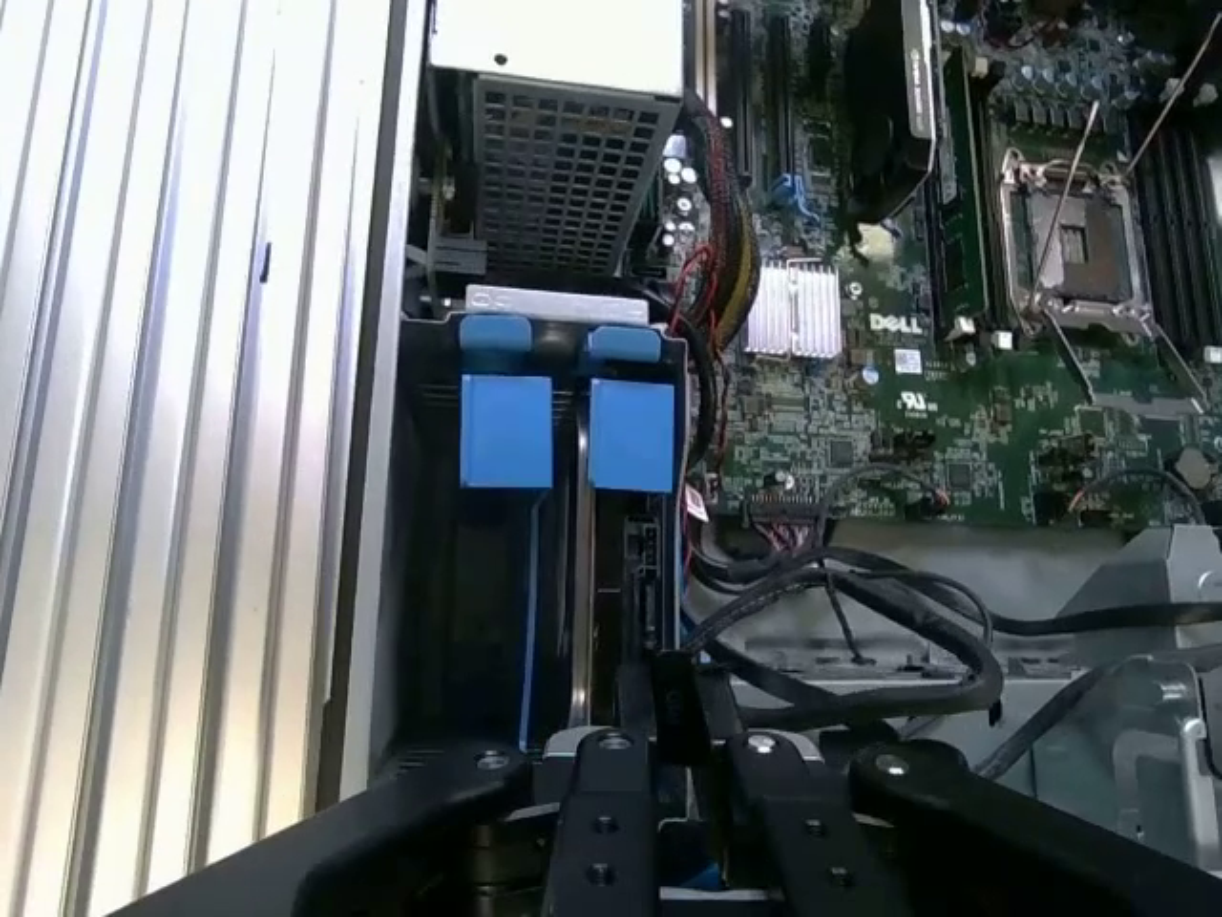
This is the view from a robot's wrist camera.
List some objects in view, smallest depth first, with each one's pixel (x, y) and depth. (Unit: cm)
1. black cable: [728, 289]; 27.1 cm
2. black cable: [736, 572]; 31.3 cm
3. black cable: [823, 511]; 32.3 cm
4. corrugated metal panel: [186, 186]; 32.6 cm
5. silver heat sink: [797, 312]; 33.9 cm
6. black cable: [930, 585]; 34.2 cm
7. green motherboard: [934, 375]; 35.4 cm
8. metal CPU socket: [1085, 256]; 38.1 cm

